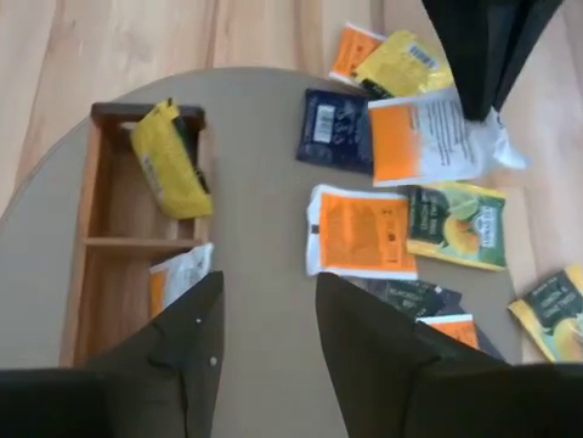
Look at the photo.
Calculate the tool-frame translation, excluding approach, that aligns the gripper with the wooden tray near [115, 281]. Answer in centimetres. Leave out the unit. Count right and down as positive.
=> (-9.2, +7.3)
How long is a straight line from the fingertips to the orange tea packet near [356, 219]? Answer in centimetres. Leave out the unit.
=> 19.5
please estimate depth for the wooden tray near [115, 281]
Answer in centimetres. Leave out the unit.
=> 26.1
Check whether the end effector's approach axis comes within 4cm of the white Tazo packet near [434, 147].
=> No.
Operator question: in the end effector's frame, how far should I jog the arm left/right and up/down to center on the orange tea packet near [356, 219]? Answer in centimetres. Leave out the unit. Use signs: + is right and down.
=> (+7.6, +4.4)
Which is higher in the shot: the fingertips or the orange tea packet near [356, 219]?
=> The orange tea packet near [356, 219].
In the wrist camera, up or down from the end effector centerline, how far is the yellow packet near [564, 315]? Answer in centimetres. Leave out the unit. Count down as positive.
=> +10.5
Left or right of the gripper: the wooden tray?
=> left
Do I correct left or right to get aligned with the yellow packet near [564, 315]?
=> right
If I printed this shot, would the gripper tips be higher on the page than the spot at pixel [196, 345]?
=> Yes.
